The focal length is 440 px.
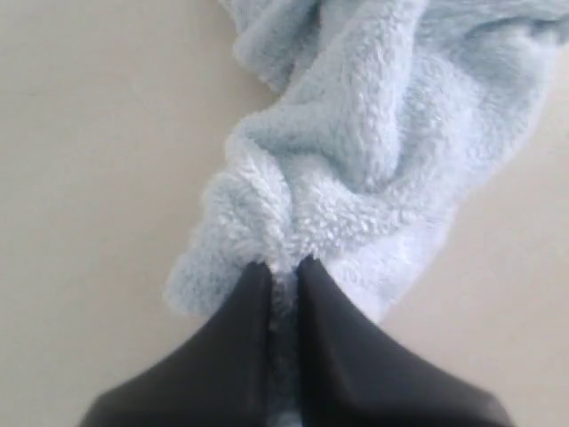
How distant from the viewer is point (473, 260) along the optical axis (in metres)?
0.266

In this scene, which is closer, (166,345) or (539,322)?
(166,345)

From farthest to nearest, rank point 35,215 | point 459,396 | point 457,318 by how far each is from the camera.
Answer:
point 457,318 → point 35,215 → point 459,396

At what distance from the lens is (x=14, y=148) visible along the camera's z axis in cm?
22.0

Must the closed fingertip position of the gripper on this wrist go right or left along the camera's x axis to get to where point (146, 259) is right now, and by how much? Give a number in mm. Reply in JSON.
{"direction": "left", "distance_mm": 72}

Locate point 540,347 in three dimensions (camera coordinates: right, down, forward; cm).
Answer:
(15.9, 9.5, 27.3)

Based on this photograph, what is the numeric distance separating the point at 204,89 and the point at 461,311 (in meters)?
0.198

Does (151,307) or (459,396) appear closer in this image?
(459,396)

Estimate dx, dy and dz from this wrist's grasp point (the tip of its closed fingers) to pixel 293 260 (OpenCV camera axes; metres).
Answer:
(0.001, -0.013, 0.004)

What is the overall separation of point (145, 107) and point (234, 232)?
0.430 ft

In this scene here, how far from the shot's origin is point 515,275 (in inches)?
10.68

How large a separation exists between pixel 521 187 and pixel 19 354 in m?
0.292

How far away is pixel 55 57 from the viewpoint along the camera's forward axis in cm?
22.7

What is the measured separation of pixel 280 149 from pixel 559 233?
0.216 metres

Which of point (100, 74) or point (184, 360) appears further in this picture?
point (100, 74)

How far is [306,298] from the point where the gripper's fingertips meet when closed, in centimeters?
2.9

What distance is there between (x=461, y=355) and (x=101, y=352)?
0.201m

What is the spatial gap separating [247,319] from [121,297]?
160 millimetres

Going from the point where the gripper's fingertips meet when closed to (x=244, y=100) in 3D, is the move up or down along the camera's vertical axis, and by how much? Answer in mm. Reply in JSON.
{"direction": "up", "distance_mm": 83}

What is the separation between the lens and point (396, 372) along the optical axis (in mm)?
64

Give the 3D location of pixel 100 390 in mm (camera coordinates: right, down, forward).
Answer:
(-90, 97, 218)

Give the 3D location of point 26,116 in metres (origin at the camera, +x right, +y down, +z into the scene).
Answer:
(-0.129, -0.039, 0.222)

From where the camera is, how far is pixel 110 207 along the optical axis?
226 mm

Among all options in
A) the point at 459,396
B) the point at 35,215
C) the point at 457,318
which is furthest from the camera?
the point at 457,318

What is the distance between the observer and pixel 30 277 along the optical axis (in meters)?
0.216

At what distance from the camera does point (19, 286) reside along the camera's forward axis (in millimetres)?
215

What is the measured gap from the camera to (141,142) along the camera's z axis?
230mm
